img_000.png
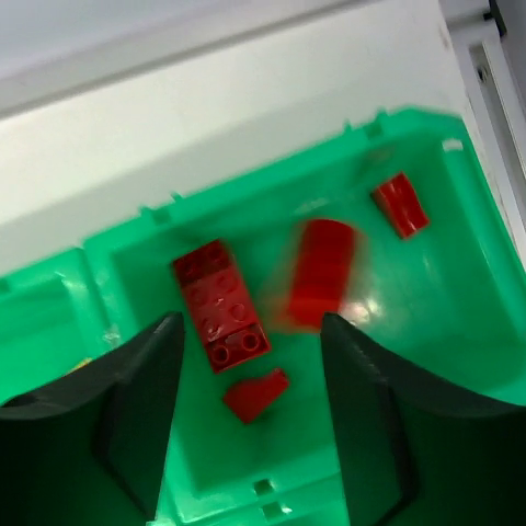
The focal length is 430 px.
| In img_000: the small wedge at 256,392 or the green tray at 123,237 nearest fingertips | the green tray |
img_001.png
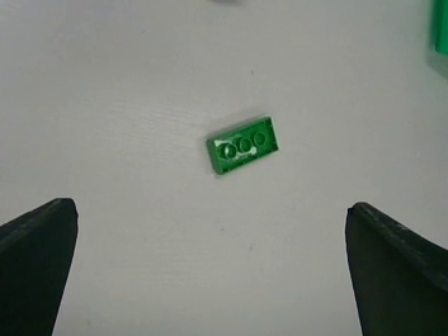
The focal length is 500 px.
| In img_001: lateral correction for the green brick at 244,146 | right |
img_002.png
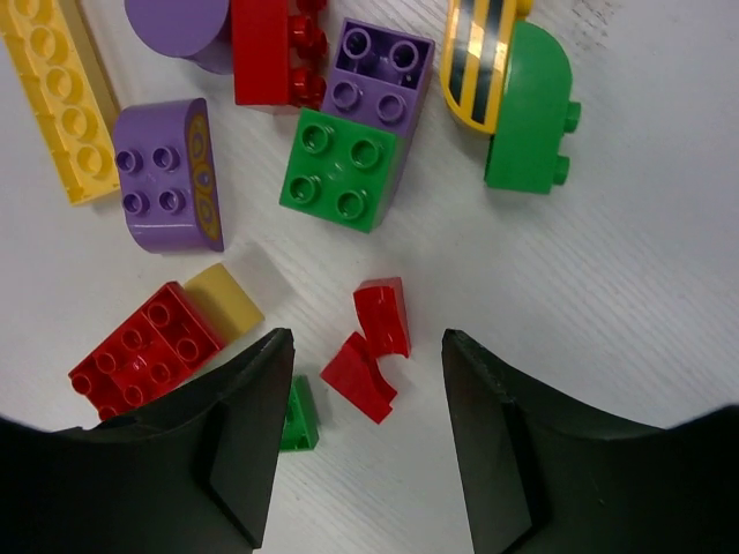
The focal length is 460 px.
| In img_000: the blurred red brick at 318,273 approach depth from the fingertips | 55 millimeters |
